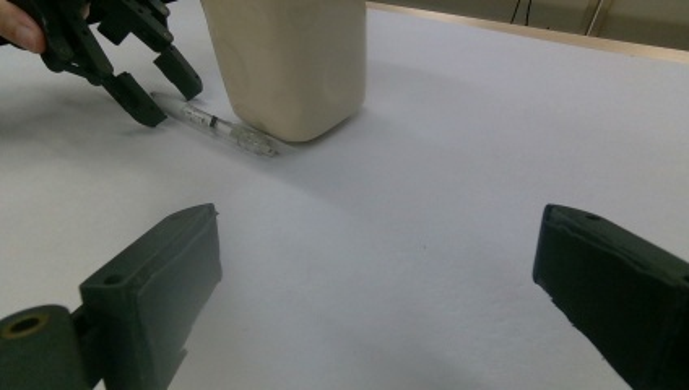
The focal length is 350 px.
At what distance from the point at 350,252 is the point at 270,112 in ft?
0.351

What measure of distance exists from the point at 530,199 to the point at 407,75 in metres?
0.167

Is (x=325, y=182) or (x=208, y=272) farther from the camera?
(x=325, y=182)

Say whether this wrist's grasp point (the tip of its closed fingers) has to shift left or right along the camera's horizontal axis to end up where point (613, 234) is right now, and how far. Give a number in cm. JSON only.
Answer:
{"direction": "right", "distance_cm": 4.9}

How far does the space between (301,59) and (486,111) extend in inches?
5.74

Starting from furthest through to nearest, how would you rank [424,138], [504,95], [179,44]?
1. [179,44]
2. [504,95]
3. [424,138]

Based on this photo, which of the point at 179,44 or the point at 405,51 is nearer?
the point at 405,51

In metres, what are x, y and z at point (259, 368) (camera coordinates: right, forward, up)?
(-0.032, 0.132, -0.065)

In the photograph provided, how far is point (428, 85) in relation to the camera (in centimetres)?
29.5

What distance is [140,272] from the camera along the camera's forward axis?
0.062 m

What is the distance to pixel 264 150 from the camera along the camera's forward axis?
0.764 ft

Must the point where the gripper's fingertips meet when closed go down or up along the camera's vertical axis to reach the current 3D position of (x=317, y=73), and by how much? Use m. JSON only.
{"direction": "up", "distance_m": 0.077}

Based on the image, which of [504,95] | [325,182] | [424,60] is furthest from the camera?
[424,60]

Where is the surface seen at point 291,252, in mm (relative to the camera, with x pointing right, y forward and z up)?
(-25, 172, -28)

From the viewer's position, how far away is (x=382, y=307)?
14.8 cm

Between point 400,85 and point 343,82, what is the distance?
0.088m

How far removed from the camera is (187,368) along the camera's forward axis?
0.133 metres

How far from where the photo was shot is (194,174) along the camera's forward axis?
0.221 metres

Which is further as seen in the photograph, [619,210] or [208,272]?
[619,210]

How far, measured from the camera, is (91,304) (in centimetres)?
5.9

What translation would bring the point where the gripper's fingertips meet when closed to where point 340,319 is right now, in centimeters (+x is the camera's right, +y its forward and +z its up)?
(-1.0, 3.3, -4.5)

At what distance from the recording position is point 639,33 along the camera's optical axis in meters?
1.140

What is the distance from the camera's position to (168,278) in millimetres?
68

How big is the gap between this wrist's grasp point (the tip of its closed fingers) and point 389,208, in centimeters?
8.0

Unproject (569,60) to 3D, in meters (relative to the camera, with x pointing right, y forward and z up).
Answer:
(0.204, 0.317, 0.121)

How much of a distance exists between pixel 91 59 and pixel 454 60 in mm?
286
